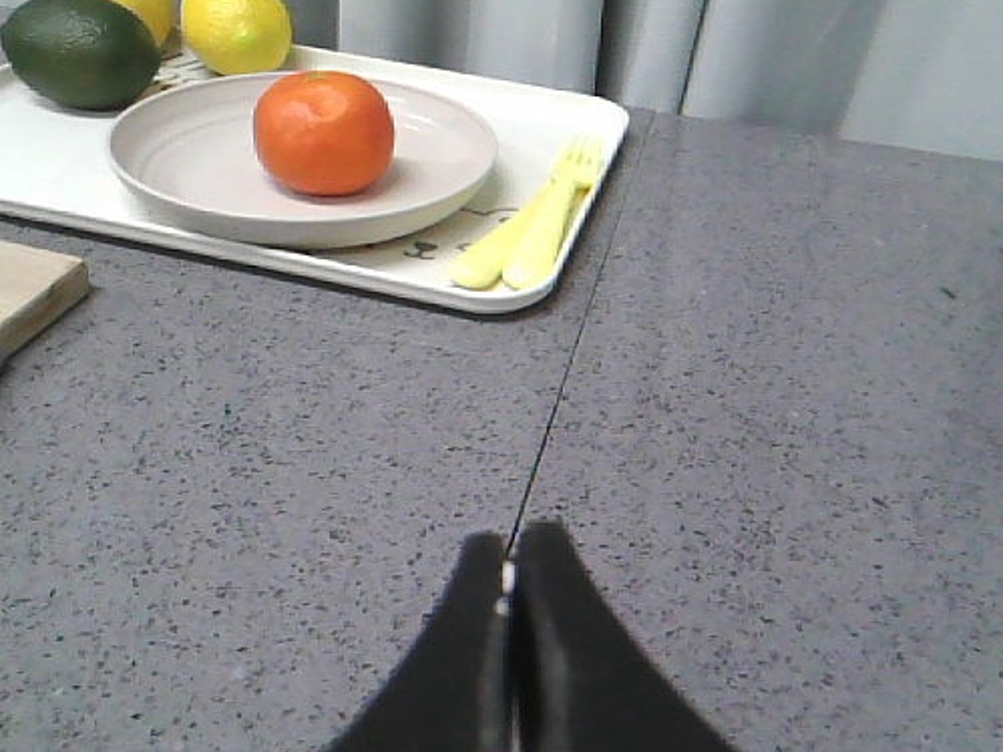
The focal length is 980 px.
Operator: width of the orange (cm)? Leave out the unit.
Robot: 6.8
Operator: Estimate the real-world distance between the plate at pixel (181,149) and the orange at pixel (324,123). Answer in cm. Leave out the unit.
Robot: 11.3
